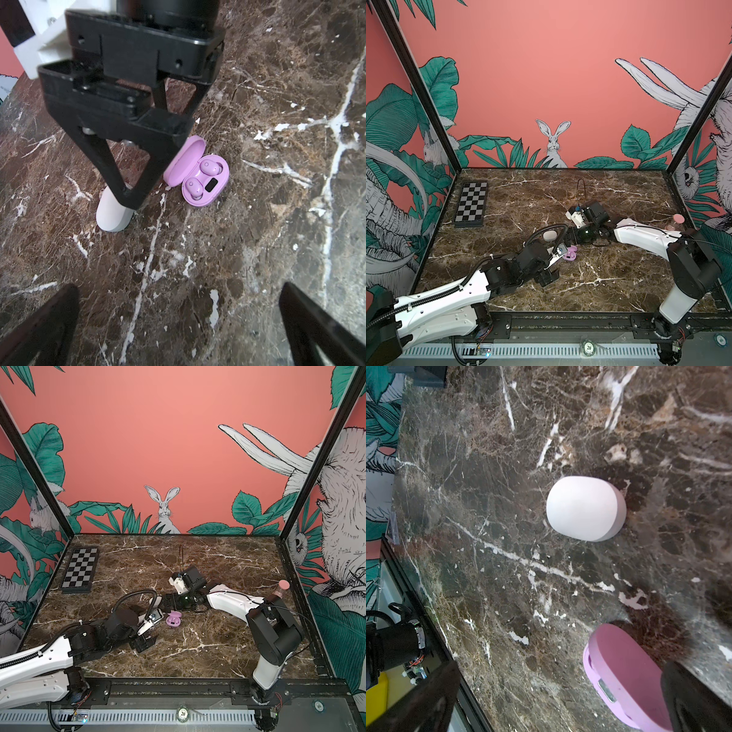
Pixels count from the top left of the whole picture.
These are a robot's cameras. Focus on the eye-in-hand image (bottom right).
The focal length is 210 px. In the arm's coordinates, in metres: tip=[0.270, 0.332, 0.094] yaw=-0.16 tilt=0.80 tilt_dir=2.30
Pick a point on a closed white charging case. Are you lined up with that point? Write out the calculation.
Closed white charging case: pixel (585, 509)
Where the gripper would land if lowered straight down: (588, 650)
Error right in the picture ≈ -0.013 m
Error up in the picture ≈ 0.080 m
Picture right, in the arm's axes = (cos(yaw), sin(yaw)) = (cos(-0.16), sin(-0.16)) = (0.987, -0.159)
Picture up, in the arm's axes = (-sin(yaw), cos(yaw)) = (0.159, 0.987)
Move = error right × picture right + error up × picture up = -0.013 × (0.987, -0.159) + 0.080 × (0.159, 0.987) = (0.000, 0.081) m
Goal = tip + move = (0.270, 0.332) + (0.000, 0.081) = (0.270, 0.413) m
Distance to move = √(0.000² + 0.081²) = 0.081 m
Lined up (within 0.02 m)? 0.081 ≥ 0.02, so no
